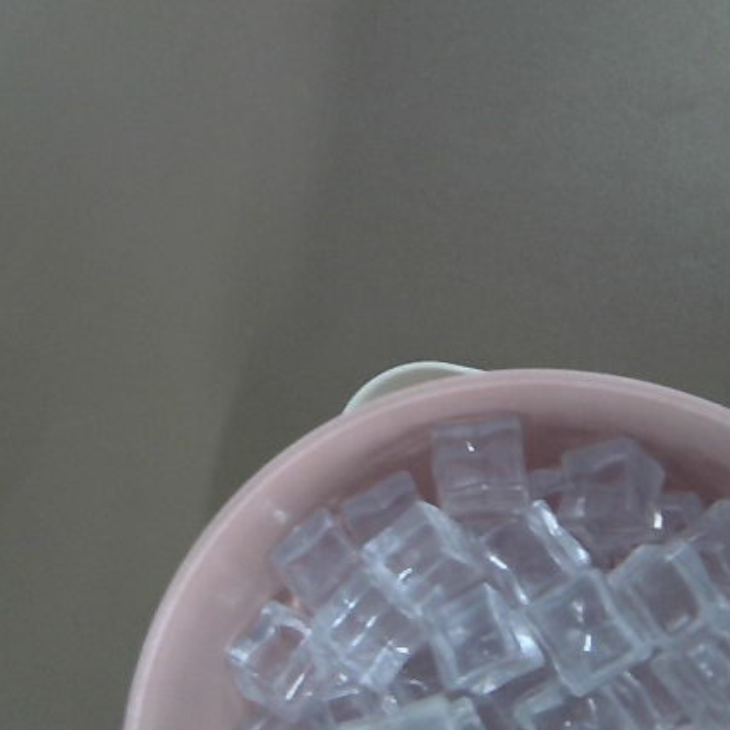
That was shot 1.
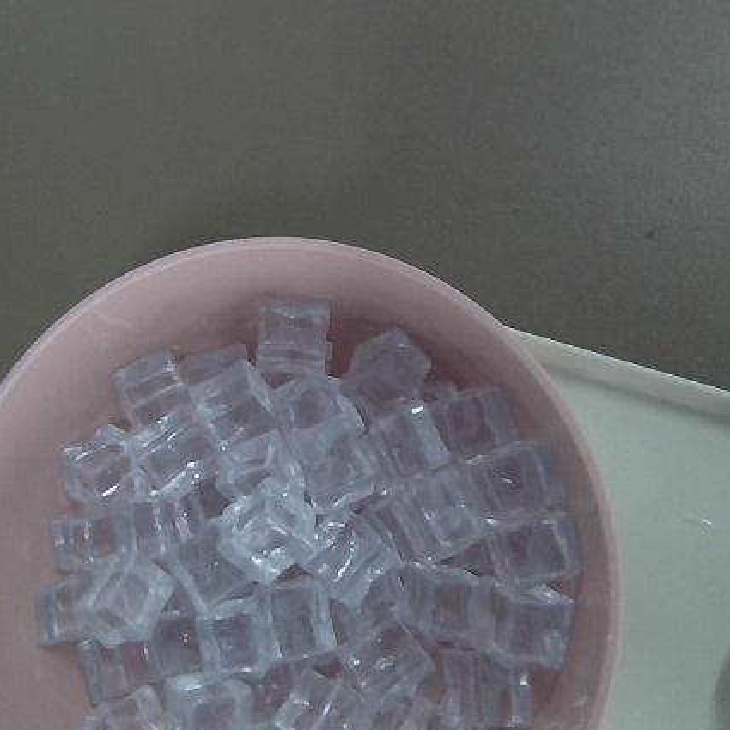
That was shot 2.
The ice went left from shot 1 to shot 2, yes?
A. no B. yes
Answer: B
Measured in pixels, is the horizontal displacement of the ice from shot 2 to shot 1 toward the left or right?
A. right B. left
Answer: A
